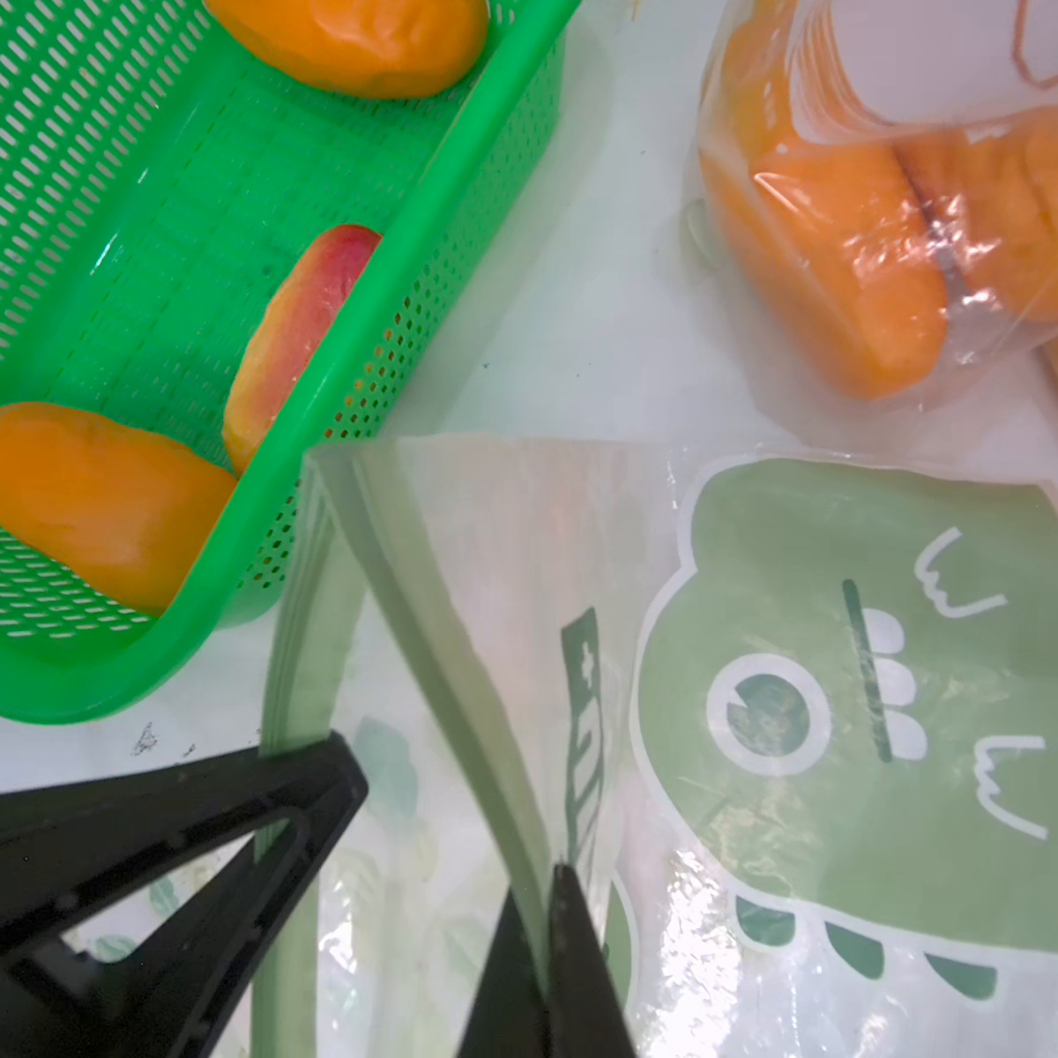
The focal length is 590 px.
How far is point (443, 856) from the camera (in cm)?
25.6
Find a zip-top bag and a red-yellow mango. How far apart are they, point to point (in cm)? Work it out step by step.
Zip-top bag: at (854, 696), depth ≈ 22.9 cm
Red-yellow mango: at (298, 329), depth ≈ 24.6 cm
Offset across the image ≈ 26.1 cm
Depth offset = 24.6 - 22.9 = 1.7 cm
Distance = sqrt(offset across the image^2 + depth offset^2) = sqrt(26.1^2 + 1.7^2) = 26.2 cm
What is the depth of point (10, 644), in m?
0.198
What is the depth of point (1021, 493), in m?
0.238
